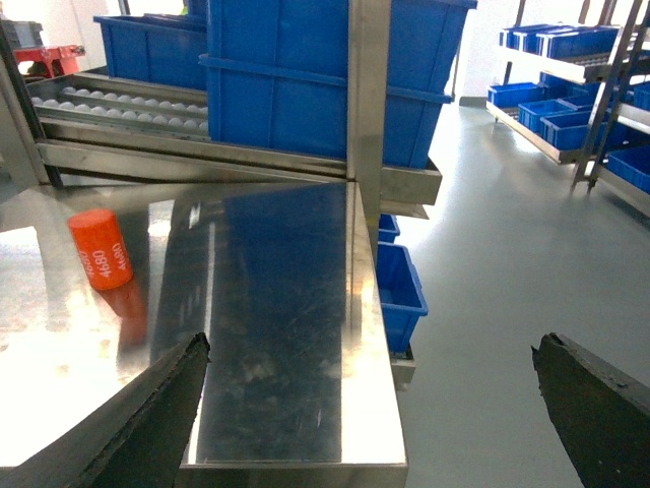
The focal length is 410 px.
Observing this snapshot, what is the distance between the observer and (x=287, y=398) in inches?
13.10

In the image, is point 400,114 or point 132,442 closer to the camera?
point 132,442

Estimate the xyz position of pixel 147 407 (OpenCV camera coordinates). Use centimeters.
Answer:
(-3.3, 2.8, 7.3)

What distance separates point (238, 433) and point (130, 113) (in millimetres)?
921

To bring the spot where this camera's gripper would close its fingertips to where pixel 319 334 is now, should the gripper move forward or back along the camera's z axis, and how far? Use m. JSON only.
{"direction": "forward", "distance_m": 0.299}

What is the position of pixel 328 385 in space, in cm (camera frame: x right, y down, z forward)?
(-0.3, 11.4, 34.4)

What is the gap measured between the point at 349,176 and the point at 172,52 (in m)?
0.760

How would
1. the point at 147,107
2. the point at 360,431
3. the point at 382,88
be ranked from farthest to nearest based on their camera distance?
the point at 147,107 > the point at 382,88 > the point at 360,431

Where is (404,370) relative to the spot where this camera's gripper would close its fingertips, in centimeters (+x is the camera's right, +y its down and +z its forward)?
(19.3, 30.7, 102.1)

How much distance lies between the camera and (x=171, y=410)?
0.081 meters

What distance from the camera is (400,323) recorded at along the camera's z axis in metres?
1.107

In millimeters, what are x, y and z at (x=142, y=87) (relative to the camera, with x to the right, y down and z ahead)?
(-534, -463, 1139)

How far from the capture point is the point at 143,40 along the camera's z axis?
1.132m

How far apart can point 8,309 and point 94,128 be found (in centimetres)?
46.5

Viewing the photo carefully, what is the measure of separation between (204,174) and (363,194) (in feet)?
0.998

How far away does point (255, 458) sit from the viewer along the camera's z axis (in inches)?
11.30

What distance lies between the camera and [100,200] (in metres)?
0.700

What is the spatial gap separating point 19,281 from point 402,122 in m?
0.665

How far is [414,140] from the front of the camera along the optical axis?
0.812 metres

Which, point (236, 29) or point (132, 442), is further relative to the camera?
point (236, 29)

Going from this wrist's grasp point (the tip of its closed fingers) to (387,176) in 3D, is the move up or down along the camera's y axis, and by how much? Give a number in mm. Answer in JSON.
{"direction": "up", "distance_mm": 174}

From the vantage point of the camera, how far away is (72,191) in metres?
0.730

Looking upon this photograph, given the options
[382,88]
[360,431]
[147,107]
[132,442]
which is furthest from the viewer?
[147,107]

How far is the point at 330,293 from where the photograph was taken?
460mm

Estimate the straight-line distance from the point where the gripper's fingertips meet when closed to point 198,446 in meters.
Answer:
0.250

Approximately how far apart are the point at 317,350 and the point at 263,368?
0.053 metres

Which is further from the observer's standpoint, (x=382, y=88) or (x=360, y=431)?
(x=382, y=88)
